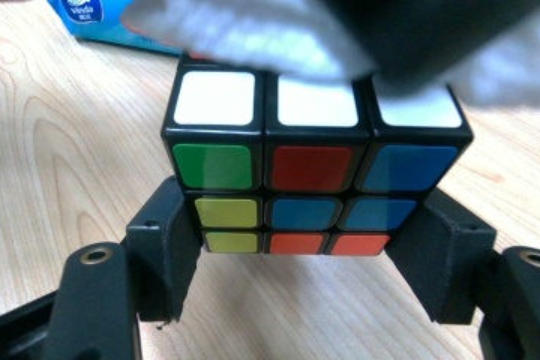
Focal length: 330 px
Answer true or false: the colour cube located at [311, 161] is to the right of the blue pack located at [89, 17]. True.
To put a marker next to the colour cube located at [311, 161] on the side farthest from the blue pack located at [89, 17], should it go on the right or left of the colour cube located at [311, 161] in the photo? Right.
